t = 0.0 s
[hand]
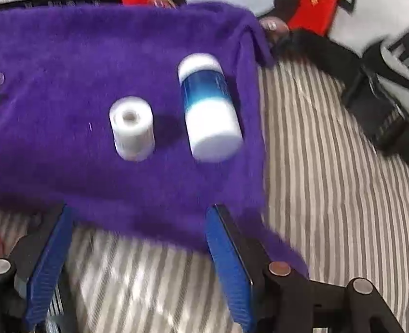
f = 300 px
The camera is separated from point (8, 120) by 21.4 centimeters.
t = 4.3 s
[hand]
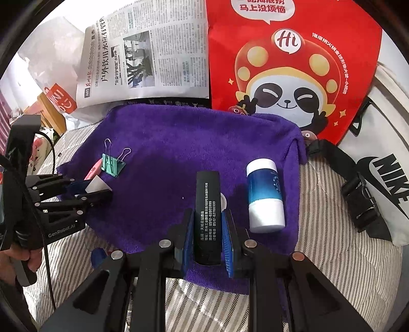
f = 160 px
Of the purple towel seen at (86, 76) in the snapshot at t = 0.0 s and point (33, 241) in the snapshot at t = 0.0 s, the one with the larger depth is the purple towel seen at (86, 76) in the snapshot at t = 0.0 s.
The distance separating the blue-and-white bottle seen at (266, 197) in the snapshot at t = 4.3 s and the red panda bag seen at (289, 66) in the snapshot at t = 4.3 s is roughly 16.0 centimeters.
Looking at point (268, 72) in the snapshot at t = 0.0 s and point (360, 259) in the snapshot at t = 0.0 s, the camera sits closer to point (360, 259) in the snapshot at t = 0.0 s.
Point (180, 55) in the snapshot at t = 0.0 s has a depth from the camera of 26.8 centimeters.
